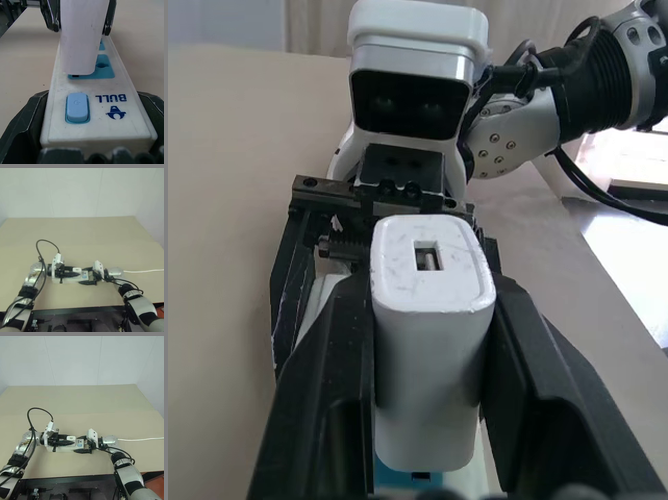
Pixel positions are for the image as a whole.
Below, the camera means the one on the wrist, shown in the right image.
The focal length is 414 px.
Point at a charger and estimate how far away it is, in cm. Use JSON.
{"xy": [428, 343], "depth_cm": 7.1}
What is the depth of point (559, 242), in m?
0.27
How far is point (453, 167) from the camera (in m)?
0.18
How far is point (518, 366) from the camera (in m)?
0.06
